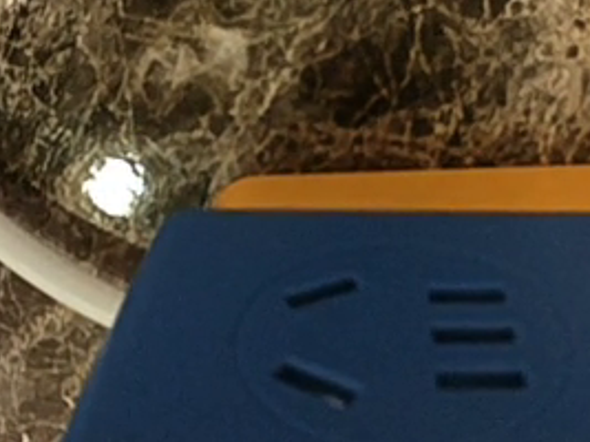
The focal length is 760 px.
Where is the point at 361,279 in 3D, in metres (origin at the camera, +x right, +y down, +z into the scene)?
(0.007, 0.006, 0.076)

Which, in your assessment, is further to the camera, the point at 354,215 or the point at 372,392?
the point at 354,215

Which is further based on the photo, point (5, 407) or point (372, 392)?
point (5, 407)

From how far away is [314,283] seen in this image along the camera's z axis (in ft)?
0.25

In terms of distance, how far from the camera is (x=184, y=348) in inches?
2.65

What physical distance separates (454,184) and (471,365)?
56 mm

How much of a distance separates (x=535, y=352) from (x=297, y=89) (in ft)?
0.23

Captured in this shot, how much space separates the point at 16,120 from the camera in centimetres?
13.1

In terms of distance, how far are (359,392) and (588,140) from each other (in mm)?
81

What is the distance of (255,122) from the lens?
0.13 metres

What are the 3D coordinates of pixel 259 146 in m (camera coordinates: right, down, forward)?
(-0.006, -0.012, 0.128)

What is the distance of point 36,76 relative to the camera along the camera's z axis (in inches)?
5.01

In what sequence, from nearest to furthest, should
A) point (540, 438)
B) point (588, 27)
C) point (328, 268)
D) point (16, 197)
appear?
point (540, 438) < point (328, 268) < point (588, 27) < point (16, 197)

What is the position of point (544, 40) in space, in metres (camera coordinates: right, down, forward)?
(0.041, -0.029, 0.117)

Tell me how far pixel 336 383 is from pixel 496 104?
0.242 ft

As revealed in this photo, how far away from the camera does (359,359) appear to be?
0.213 feet

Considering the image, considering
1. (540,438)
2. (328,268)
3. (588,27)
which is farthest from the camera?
(588,27)

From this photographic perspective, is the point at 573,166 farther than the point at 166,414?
Yes

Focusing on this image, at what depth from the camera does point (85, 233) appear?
138 millimetres

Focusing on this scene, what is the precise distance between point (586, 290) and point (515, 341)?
0.01 m

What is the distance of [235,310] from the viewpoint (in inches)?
2.85

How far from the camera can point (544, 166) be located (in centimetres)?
11.8

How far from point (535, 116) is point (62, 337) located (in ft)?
0.33
